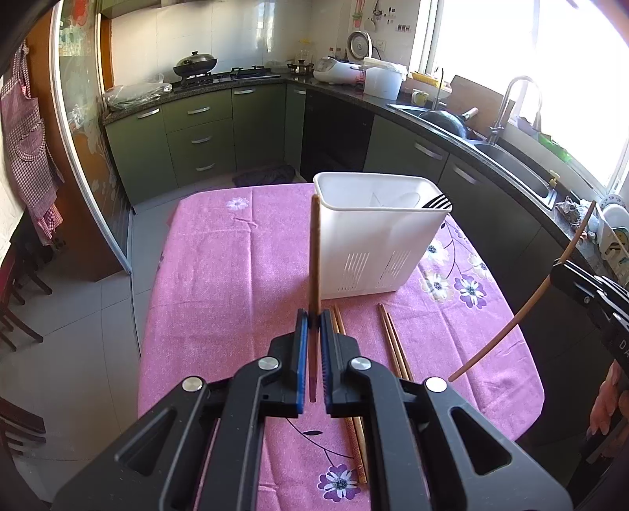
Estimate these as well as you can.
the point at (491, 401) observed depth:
0.22 m
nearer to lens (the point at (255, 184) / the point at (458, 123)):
the point at (458, 123)
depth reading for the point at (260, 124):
1.55 m
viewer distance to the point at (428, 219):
0.23 m
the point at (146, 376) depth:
0.22 m
